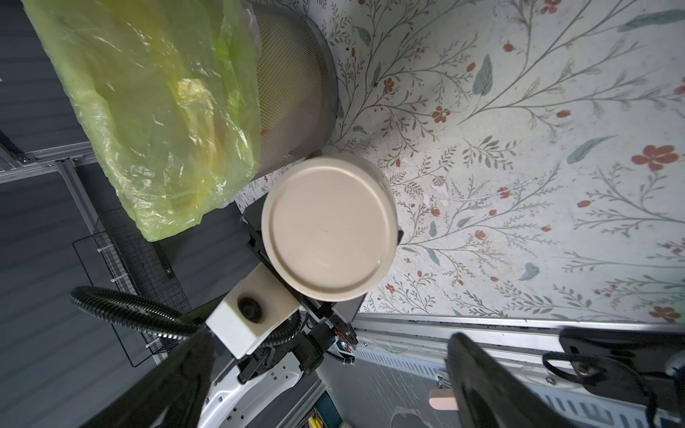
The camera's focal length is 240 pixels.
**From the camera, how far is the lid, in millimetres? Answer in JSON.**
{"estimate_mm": 135}

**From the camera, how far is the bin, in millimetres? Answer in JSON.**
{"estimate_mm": 312}

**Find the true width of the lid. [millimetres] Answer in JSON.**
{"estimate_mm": 79}

